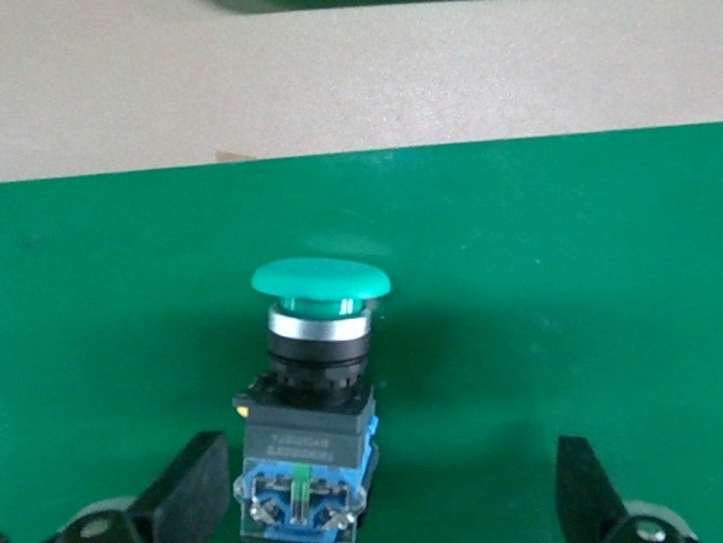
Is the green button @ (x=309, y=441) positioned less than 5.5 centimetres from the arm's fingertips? yes
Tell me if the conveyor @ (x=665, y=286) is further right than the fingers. yes
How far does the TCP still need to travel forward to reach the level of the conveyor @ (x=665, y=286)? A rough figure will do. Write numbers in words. two centimetres
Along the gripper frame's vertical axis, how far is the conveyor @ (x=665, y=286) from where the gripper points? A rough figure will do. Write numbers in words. up by five centimetres
